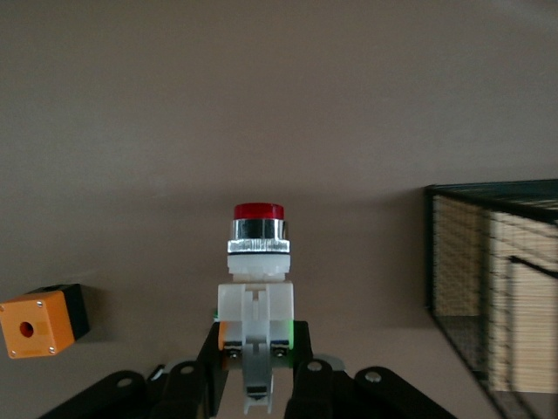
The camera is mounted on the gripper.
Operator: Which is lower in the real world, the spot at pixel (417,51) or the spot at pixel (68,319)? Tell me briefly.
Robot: The spot at pixel (417,51) is lower.
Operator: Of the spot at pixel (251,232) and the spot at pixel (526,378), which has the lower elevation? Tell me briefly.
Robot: The spot at pixel (526,378) is lower.
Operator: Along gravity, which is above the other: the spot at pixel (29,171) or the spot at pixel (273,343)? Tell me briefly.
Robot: The spot at pixel (273,343) is higher.
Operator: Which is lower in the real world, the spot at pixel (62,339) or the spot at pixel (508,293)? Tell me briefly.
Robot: It's the spot at pixel (62,339).
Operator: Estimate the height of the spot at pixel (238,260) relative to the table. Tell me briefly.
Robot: Its height is 286 millimetres.
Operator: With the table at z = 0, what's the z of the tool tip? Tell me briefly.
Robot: The drop is 273 millimetres.
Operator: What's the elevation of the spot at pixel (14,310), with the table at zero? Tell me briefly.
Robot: It's 62 millimetres up.
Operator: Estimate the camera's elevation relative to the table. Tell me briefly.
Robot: It's 424 millimetres up.
